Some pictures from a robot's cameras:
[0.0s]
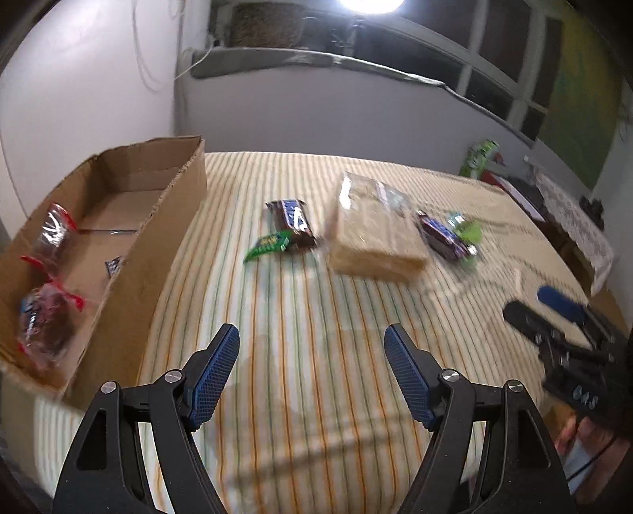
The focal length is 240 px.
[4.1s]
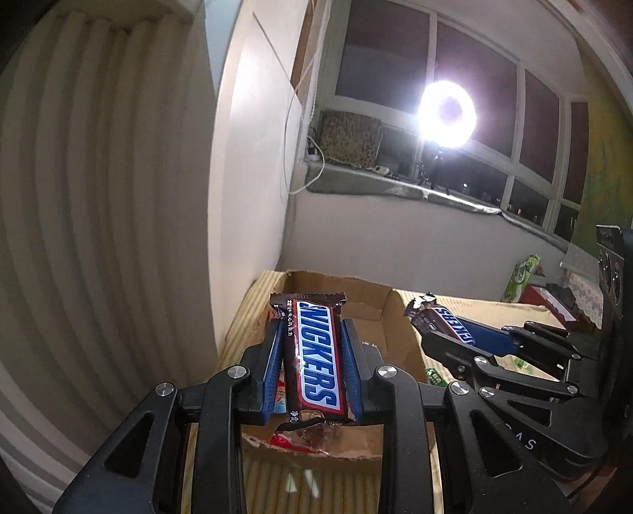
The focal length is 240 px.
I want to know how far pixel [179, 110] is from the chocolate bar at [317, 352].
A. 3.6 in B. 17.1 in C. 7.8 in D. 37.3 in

C

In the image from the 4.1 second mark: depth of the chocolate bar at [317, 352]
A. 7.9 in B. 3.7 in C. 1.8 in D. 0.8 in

B

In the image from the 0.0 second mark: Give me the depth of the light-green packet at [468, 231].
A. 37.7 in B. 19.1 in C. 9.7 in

C

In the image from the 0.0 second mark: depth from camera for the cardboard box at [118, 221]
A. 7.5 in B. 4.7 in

A

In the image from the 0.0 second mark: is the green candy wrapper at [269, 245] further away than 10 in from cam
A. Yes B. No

B

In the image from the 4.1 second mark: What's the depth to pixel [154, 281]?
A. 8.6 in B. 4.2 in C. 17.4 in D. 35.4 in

A

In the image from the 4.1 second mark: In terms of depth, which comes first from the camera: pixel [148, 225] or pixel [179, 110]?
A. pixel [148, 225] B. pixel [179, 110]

B

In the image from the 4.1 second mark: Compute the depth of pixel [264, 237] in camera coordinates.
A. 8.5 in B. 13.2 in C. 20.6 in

C

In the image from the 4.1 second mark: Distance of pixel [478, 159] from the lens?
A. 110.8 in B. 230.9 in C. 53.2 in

C

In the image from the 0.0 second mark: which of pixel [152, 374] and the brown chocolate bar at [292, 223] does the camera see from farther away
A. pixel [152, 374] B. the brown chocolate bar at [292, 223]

B

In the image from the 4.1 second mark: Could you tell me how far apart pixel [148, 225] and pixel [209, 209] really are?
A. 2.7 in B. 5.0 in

A

